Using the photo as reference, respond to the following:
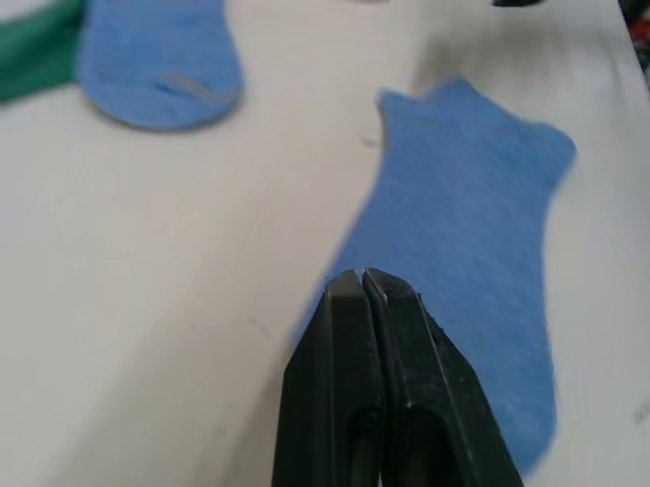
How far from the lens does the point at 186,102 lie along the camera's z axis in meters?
0.21

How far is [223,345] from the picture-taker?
13.3 cm

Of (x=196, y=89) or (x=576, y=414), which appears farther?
(x=196, y=89)

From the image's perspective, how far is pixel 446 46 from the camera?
29.7 centimetres

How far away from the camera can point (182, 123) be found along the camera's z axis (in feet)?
0.65

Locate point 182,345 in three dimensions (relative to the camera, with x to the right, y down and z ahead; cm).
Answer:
(-4.6, 3.4, 13.2)

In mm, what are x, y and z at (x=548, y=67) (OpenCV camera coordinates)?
(167, -129, 293)

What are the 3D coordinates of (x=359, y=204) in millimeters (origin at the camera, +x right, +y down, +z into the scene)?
(16, -17, 180)

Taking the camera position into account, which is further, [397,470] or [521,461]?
[521,461]

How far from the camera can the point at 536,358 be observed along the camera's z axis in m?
0.13

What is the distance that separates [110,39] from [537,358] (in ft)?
0.90

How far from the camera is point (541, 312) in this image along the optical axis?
0.482 ft

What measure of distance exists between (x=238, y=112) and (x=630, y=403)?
0.21 m

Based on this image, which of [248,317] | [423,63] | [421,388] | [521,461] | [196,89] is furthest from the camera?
[423,63]

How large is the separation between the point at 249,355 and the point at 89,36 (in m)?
0.22

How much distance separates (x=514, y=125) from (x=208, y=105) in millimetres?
169

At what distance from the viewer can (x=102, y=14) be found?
249 millimetres

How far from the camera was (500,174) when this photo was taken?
19.3 cm

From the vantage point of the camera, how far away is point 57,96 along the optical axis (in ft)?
0.69

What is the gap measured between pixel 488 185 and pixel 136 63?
0.20m

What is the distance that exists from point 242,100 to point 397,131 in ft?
0.29

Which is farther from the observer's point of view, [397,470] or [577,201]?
[577,201]

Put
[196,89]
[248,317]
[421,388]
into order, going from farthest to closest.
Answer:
[196,89]
[248,317]
[421,388]
